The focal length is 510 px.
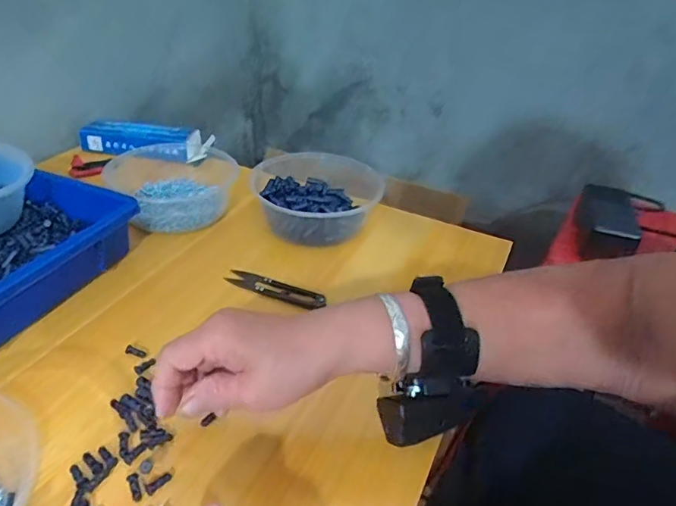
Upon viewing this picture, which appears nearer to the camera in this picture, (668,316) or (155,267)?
(668,316)

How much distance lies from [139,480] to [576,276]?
0.991ft

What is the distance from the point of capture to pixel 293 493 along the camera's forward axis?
1.045 feet

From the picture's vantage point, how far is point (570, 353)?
1.039ft

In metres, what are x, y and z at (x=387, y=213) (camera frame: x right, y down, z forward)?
(0.055, -0.045, 0.587)

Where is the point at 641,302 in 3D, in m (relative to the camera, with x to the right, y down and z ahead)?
(0.177, 0.029, 0.314)

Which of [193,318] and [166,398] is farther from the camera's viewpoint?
[193,318]

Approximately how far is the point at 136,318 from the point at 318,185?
0.861ft

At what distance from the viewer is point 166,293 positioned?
1.527 ft

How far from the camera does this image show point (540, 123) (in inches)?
35.96

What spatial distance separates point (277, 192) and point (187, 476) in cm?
32.9

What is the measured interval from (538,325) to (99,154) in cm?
61.7

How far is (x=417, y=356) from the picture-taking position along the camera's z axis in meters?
0.312

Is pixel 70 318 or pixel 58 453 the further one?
pixel 70 318

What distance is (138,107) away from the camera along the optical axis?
1020 millimetres

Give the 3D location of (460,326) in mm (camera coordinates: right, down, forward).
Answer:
(74, 44, 317)

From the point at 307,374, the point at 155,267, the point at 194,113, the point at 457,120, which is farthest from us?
the point at 194,113

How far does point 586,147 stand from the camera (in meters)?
0.965

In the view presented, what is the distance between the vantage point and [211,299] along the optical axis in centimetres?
46.4

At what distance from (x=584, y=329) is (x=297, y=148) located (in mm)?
977

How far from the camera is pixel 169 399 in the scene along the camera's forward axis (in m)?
0.299

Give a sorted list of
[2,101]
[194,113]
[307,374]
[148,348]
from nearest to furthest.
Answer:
[307,374], [148,348], [2,101], [194,113]

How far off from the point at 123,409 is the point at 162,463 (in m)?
0.054
